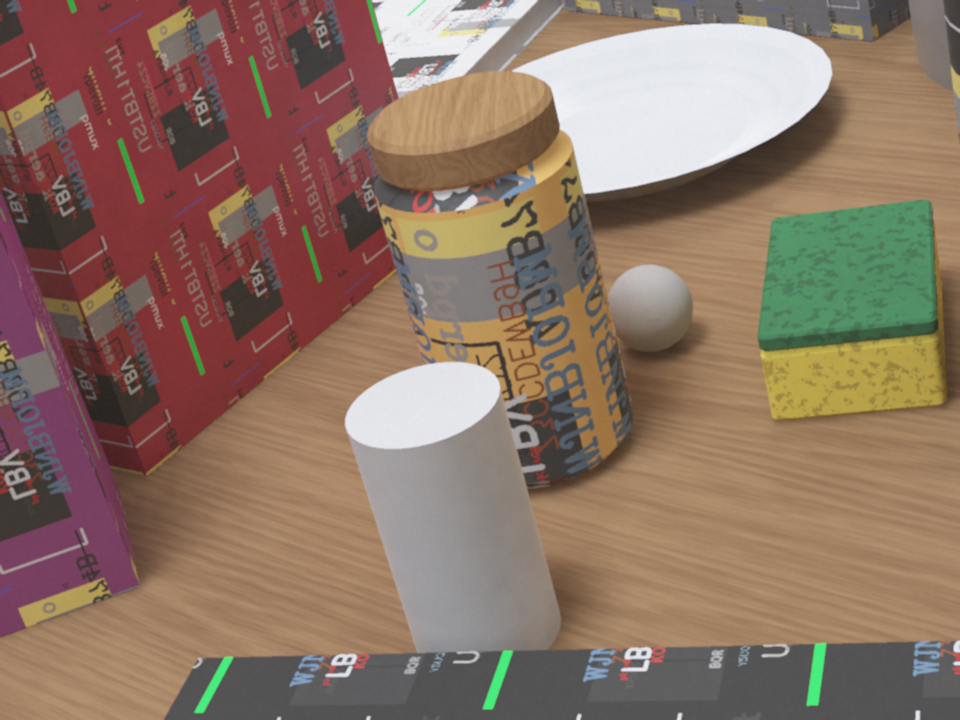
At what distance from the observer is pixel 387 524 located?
495mm

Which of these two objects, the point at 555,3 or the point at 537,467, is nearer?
the point at 537,467

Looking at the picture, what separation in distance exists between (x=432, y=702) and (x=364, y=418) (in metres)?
0.08

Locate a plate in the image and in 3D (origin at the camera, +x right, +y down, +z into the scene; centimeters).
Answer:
(677, 101), at (9.2, -12.1, 84.2)

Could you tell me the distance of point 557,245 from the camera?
552mm

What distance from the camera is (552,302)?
55.7 centimetres

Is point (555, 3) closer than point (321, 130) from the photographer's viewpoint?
No

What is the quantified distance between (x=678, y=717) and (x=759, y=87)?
0.43 meters

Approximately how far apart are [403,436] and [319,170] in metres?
0.26

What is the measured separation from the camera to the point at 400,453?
0.48 m

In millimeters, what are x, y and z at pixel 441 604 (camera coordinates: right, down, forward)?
(-11, 68, 500)

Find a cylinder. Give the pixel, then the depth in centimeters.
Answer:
(454, 510), 48.4 centimeters

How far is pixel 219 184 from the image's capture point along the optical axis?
671 mm

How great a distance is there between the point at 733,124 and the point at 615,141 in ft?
0.18

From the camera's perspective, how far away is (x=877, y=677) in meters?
0.45

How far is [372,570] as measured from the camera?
0.57 metres

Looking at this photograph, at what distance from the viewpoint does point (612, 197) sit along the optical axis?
2.520 feet

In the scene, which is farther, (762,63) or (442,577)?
(762,63)

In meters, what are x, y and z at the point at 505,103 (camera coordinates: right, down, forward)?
(0.008, -0.078, 0.548)
